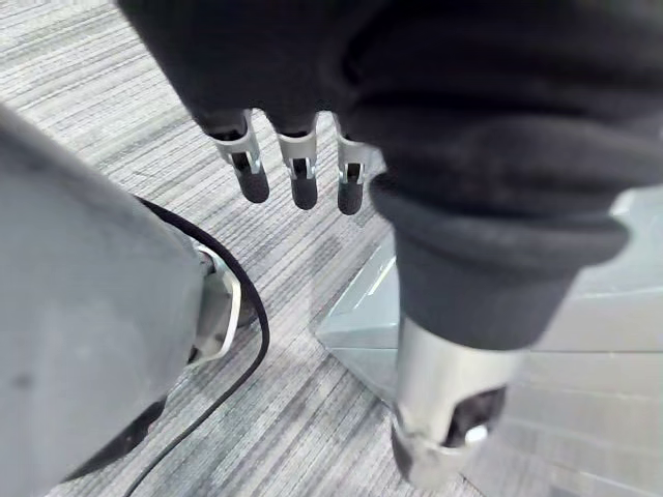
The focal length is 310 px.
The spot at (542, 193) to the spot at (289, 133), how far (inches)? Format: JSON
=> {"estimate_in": 3.2}
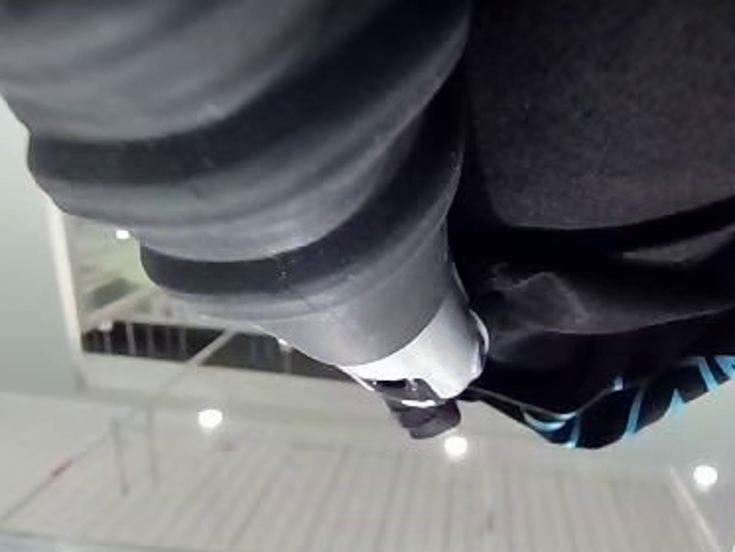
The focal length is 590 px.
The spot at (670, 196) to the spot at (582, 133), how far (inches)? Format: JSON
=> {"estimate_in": 0.8}
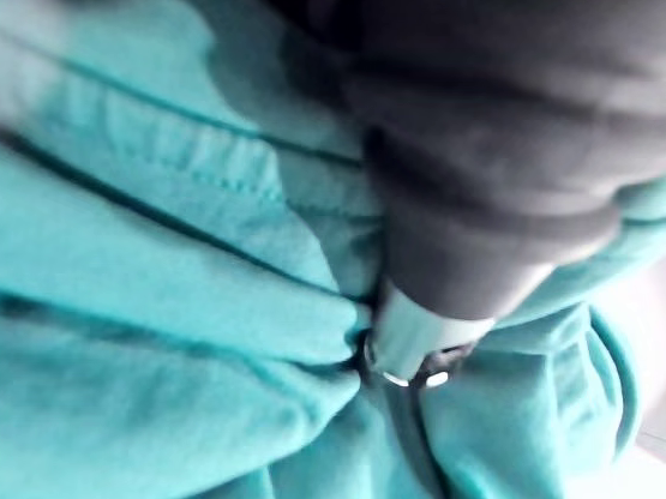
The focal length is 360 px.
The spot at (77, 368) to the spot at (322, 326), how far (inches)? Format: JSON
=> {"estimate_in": 2.3}
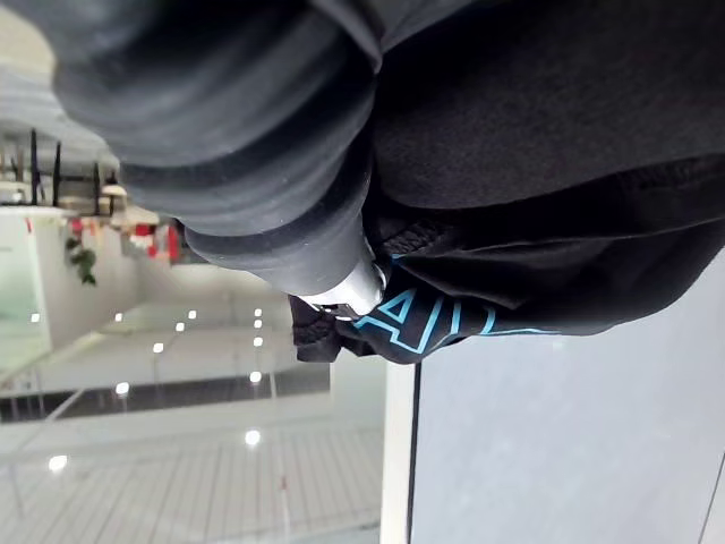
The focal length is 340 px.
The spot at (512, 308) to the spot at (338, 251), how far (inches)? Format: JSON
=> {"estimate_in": 3.1}
